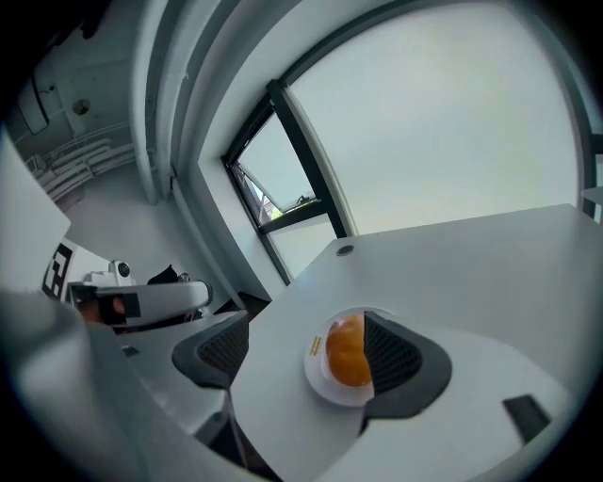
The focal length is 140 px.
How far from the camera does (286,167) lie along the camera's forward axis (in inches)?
43.38

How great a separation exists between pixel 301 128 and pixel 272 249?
1154 millimetres

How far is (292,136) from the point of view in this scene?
74.9 centimetres

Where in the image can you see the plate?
(320,376)

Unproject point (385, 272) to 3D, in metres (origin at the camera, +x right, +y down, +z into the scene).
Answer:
(0.184, 0.072, 0.287)

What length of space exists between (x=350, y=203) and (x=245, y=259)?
1.095m

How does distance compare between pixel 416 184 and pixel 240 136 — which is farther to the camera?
pixel 240 136

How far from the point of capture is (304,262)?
4.509ft

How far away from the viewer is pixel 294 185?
123.8 centimetres

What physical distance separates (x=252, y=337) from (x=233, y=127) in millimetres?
1371

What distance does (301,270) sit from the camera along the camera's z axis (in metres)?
1.489

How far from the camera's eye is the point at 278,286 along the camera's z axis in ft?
5.046

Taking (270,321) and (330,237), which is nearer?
(270,321)

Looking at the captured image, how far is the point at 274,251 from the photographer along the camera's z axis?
1.535 m

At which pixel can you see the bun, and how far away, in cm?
(345,352), 12.8 cm

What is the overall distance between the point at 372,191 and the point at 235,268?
1844mm

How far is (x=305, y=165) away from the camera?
0.797 metres

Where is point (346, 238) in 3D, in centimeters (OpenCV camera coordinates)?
(17.4, -0.6, 56.0)
